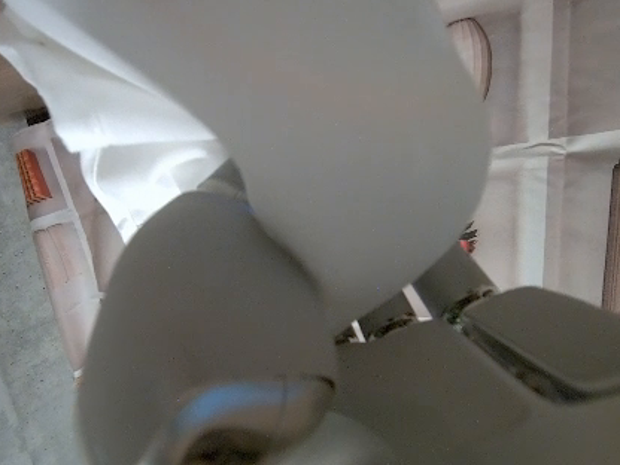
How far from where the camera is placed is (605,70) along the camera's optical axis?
0.394 metres

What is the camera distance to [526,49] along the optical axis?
0.408 m

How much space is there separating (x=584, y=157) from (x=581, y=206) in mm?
48

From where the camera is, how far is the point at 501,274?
1.489 feet

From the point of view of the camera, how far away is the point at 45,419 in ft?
2.469

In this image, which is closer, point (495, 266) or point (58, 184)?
point (495, 266)

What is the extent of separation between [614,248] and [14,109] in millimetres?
1027

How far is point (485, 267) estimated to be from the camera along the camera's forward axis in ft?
1.500

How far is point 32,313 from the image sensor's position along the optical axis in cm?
74.9

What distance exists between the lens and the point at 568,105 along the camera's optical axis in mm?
407

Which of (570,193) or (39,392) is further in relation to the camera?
(39,392)

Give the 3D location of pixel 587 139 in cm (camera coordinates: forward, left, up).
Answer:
(40.8, -28.2, 8.6)

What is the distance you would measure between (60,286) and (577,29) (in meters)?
0.996

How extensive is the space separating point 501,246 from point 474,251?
1.09 inches

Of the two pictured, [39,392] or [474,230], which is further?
[39,392]

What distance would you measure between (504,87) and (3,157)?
1.014 metres

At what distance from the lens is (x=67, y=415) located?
805mm

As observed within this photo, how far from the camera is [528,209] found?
0.434 m

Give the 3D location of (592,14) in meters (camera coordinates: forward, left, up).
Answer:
(0.390, -0.266, 0.191)

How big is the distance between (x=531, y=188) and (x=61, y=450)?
3.851 ft

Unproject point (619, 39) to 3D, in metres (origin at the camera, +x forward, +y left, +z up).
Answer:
(0.387, -0.287, 0.166)
